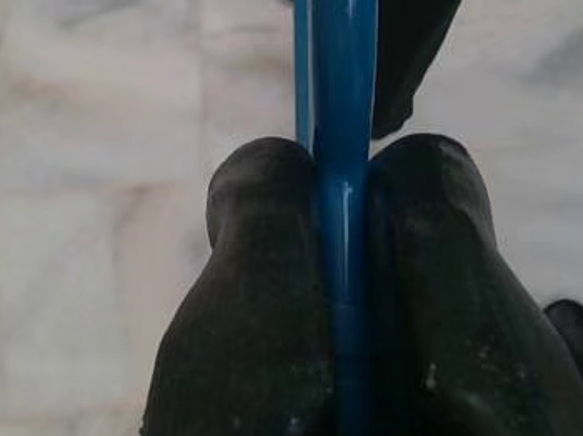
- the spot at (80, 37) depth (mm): 836
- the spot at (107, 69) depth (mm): 824
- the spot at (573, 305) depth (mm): 726
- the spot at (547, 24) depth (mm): 846
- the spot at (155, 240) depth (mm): 761
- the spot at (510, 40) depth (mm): 839
